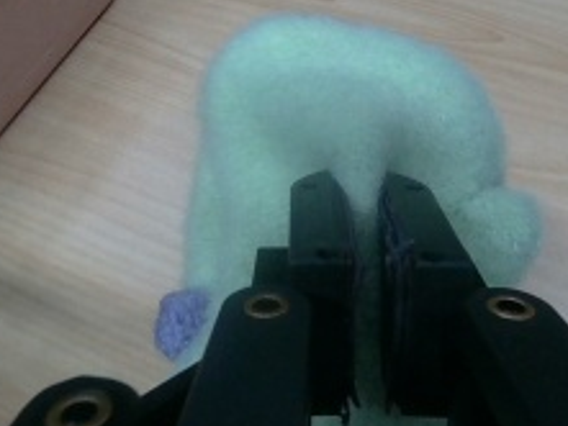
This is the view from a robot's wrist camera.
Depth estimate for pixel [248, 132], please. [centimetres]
12.9 centimetres
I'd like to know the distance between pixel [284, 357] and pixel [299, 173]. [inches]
2.5 inches
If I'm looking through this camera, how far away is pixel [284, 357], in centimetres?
6.1 centimetres
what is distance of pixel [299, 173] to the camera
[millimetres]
119 millimetres
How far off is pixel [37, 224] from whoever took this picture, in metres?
0.272 metres
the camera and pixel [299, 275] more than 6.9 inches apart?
No
